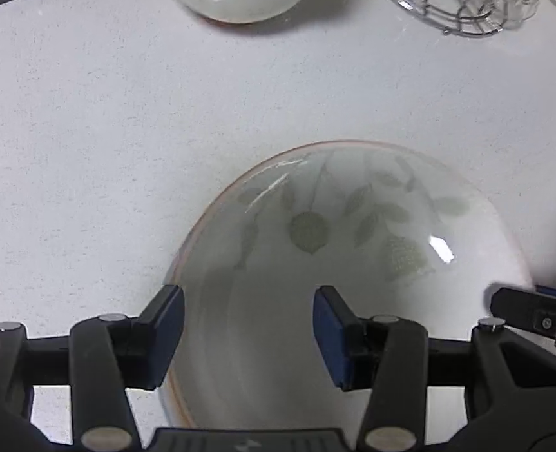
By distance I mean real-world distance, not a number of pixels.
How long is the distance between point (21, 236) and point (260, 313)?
0.135m

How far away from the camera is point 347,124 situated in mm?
313

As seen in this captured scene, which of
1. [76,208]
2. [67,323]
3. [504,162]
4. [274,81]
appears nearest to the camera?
[67,323]

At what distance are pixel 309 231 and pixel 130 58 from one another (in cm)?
16.2

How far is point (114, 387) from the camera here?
0.247ft

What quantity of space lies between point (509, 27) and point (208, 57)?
305mm

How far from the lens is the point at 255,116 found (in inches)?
11.71

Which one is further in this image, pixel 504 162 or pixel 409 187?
pixel 504 162

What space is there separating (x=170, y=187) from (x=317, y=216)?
85 millimetres

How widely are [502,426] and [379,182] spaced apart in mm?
191

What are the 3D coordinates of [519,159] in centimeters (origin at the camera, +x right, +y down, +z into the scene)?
(19.1, -4.9, 34.5)

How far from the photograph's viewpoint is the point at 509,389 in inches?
2.87

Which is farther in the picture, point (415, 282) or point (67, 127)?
point (67, 127)

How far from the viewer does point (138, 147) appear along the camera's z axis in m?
0.271

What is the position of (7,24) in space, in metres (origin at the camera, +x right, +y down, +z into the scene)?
(-0.188, -0.138, 0.276)

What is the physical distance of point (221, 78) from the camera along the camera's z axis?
302 millimetres

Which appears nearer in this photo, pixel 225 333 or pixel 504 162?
pixel 225 333

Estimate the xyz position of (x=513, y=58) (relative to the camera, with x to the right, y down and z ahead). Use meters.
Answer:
(0.220, -0.148, 0.389)

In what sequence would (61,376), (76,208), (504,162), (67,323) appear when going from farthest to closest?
(504,162) > (76,208) > (67,323) > (61,376)

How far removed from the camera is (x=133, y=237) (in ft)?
0.830

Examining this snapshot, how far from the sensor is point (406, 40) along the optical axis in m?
0.358

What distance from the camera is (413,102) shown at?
0.335 metres

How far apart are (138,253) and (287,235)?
0.262ft
